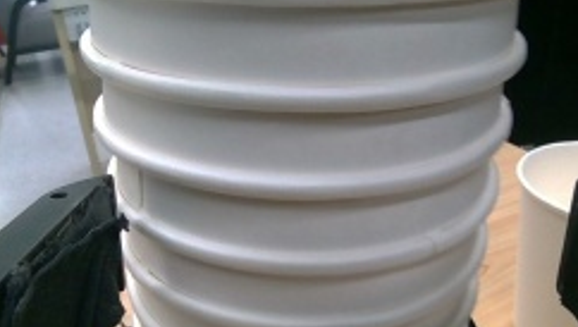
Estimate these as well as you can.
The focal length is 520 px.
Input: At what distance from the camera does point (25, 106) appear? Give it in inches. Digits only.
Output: 110.4
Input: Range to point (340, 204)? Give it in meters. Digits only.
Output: 0.083
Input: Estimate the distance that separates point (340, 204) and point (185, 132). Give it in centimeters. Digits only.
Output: 2.7
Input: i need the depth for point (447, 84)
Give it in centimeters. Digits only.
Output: 6.7
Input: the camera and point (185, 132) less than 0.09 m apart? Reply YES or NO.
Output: YES
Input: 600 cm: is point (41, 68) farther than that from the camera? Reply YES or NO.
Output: NO
